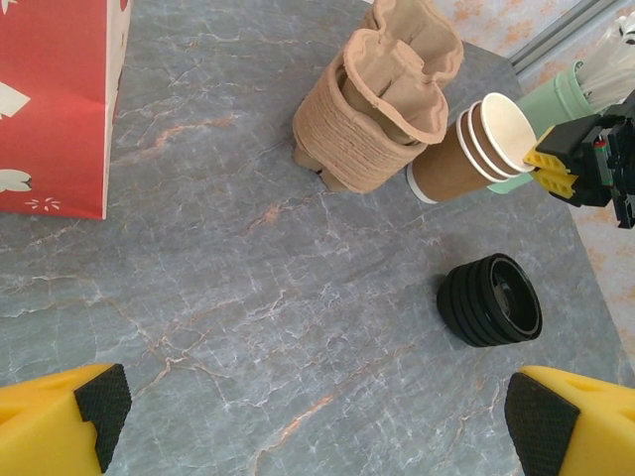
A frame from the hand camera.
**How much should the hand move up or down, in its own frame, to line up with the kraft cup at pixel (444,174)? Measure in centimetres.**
Go 4.8 centimetres down.

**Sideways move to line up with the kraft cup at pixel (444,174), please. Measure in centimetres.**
Approximately 13.5 centimetres to the right.

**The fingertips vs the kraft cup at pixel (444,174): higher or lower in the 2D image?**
In the 2D image, the fingertips appear lower than the kraft cup at pixel (444,174).

